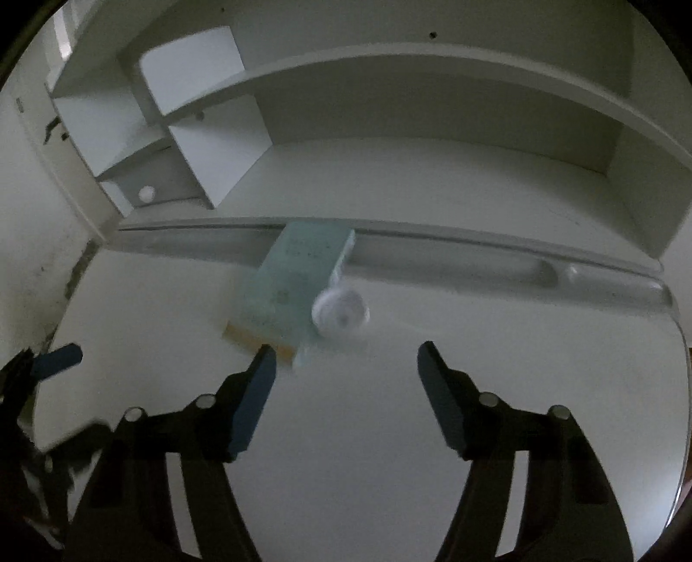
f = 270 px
Query: Say whether the surface at x=316, y=240 sits closer to the lens than the surface at x=242, y=356 does. True or false?
Result: false
Query: Say whether the surface at x=292, y=144 sits closer to the lens than the surface at x=462, y=320 does. True or false?
Result: false
Query: Say whether the surface at x=300, y=239 sits closer to the lens than the surface at x=339, y=209 does. True or false?
Result: true
Query: is the surface at x=451, y=82 further away than 10 centimeters from cam
True or false?
Result: true
Query: how far apart the surface at x=316, y=240 and the surface at x=292, y=144
Result: Looks like 21.0 centimeters.
